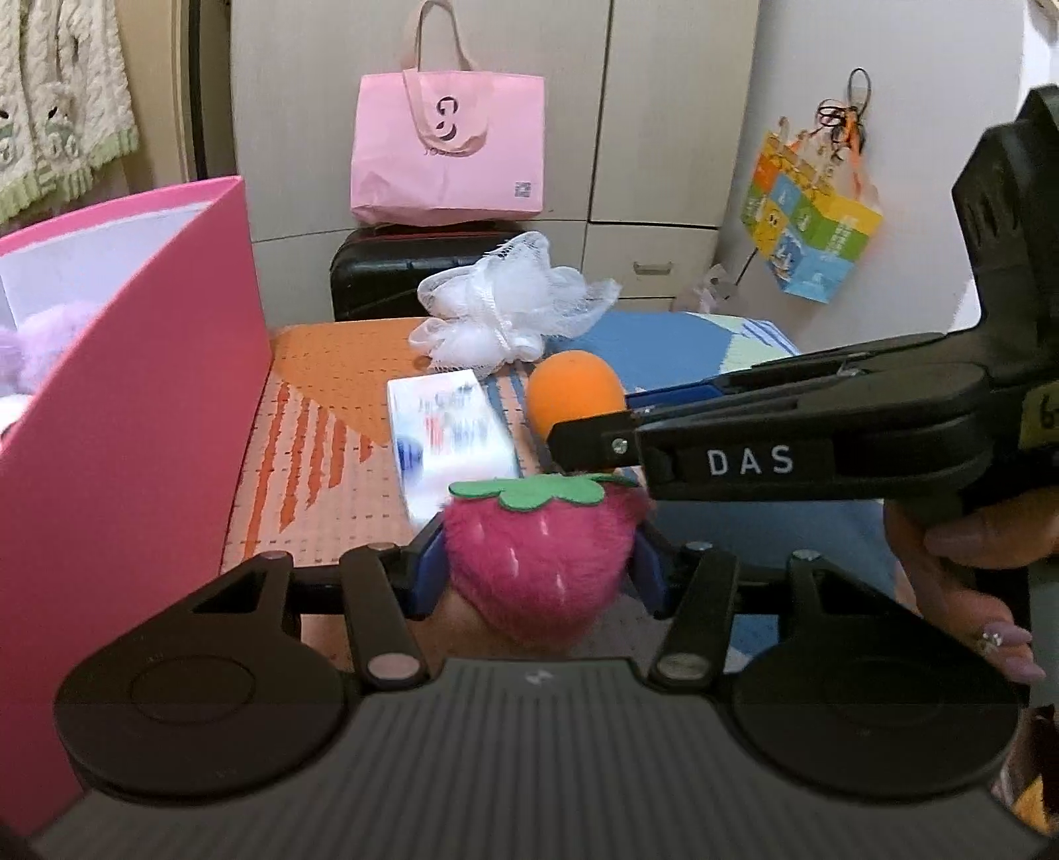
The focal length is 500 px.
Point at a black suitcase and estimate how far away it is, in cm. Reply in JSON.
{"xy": [380, 266], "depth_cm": 73.1}
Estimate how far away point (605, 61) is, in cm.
77.8
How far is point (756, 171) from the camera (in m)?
0.795
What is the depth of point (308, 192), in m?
0.802
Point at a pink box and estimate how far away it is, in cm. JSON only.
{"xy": [119, 467], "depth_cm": 9.4}
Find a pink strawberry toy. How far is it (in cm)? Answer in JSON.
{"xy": [538, 550], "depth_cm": 12.5}
